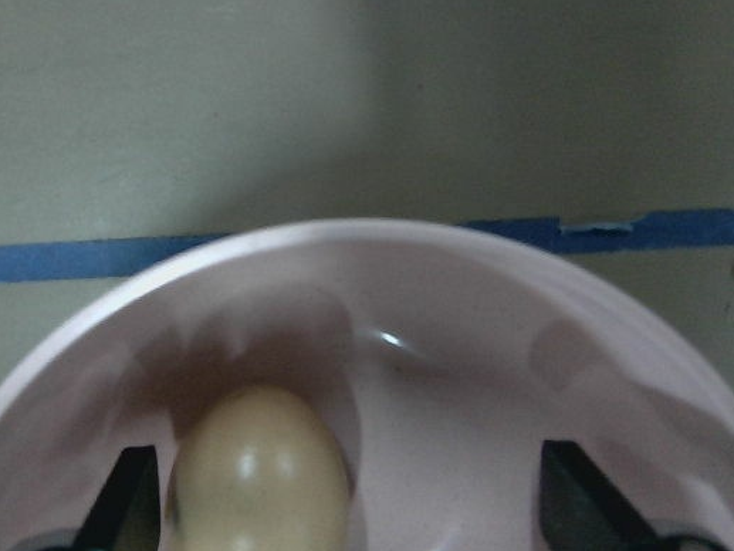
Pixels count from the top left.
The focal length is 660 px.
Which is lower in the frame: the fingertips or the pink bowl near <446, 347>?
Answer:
In the frame, the fingertips appear lower than the pink bowl near <446, 347>.
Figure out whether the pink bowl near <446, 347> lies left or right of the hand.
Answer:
Right, no doubt.
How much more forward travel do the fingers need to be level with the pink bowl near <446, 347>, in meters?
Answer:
Roughly 0.006 meters.
